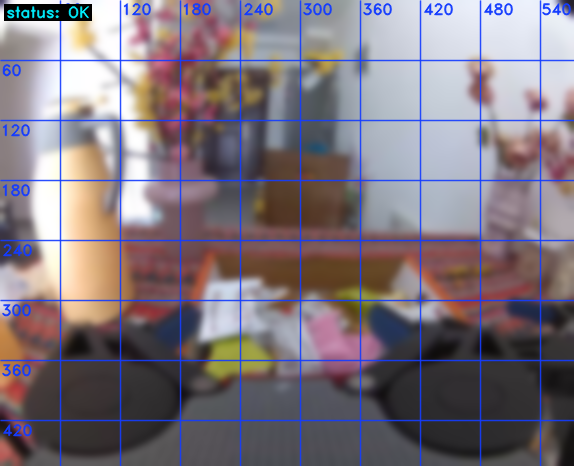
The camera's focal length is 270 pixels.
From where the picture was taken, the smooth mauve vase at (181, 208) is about 19 in away.
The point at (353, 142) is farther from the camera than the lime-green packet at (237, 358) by 84 in.
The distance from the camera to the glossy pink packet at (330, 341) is 11 in.
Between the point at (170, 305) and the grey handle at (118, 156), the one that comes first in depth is the grey handle at (118, 156).
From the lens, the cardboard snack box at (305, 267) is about 16 in away.
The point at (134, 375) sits 2 in from the camera.
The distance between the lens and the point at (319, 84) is 105 in.
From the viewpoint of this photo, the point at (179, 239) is 20 in away.
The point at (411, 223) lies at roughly 55 in from the camera.
